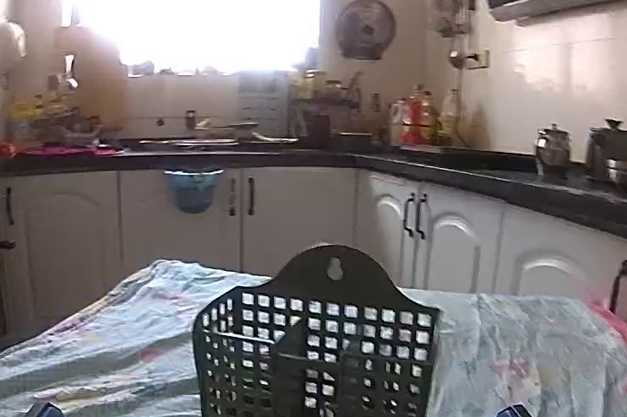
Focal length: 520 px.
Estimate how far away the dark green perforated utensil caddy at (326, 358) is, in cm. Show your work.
Actual size ≈ 17.5 cm
Opposite edges: (193, 334), (432, 378)
Apparent size = √((432 − 193)² + (378 − 334)²) = 243 px
Depth = focal length × actual size ÷ apparent size = 520 × 17.5 ÷ 243 = 37.4 cm
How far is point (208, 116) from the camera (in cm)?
216.9
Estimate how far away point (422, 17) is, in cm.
223.4
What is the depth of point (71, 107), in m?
1.872
